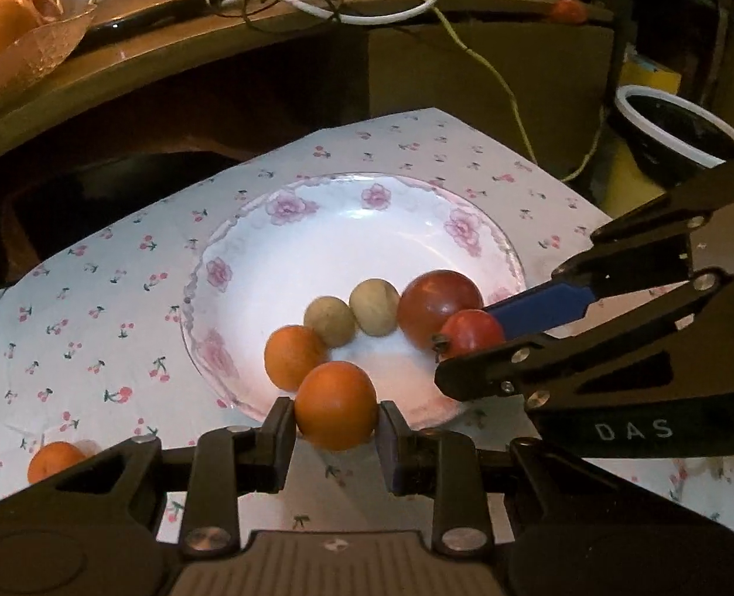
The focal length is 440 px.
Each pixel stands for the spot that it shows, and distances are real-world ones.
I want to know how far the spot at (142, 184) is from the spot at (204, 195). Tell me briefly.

The distance is about 10.3cm.

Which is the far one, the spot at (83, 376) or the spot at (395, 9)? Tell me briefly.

It's the spot at (395, 9).

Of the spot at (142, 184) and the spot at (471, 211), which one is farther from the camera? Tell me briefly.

I'd go with the spot at (142, 184).

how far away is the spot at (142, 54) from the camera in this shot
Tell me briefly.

Approximately 23.6cm.

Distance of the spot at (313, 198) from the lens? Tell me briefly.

Its depth is about 27.8cm.

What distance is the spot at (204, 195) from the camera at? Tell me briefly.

The spot at (204, 195) sits about 32.4cm away.

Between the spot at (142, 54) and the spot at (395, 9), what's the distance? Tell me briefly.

I'd say 22.3cm.

